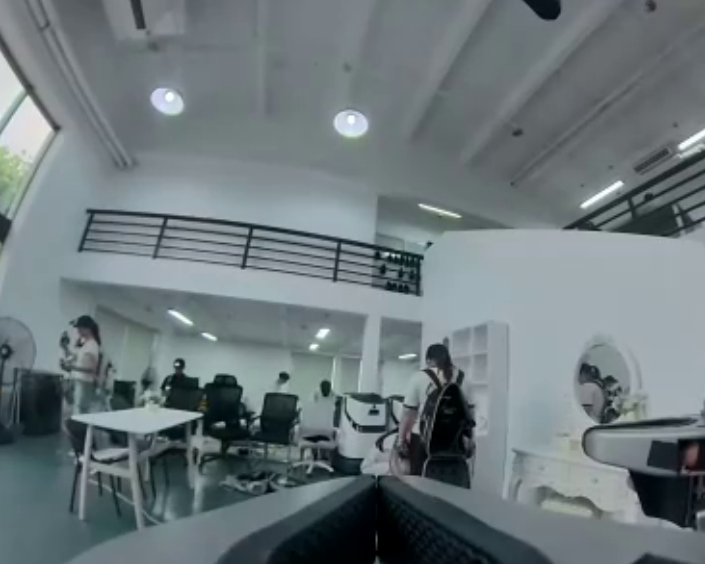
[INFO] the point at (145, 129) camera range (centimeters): 499
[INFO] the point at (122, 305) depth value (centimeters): 505
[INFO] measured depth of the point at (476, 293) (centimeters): 347
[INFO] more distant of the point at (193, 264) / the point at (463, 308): point at (193, 264)
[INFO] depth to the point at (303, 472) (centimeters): 303
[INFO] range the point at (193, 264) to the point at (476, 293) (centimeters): 419
